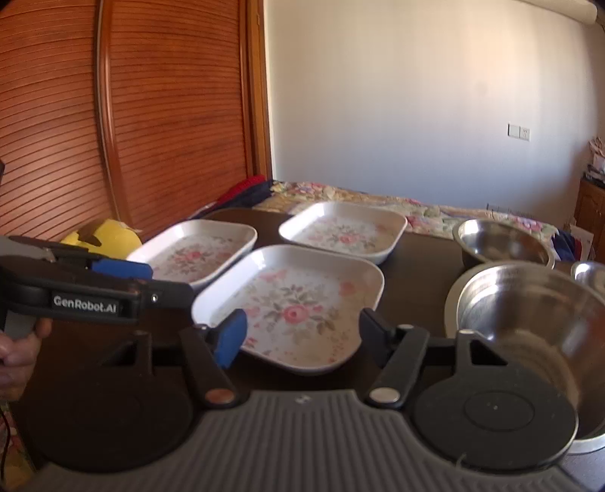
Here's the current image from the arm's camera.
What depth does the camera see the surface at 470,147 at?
About 160.8 cm.
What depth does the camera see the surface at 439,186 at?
About 182.7 cm.
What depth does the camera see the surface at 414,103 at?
About 165.0 cm.
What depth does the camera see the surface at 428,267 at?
About 27.9 cm.
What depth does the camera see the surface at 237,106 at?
About 109.7 cm.
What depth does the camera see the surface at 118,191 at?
About 68.1 cm.
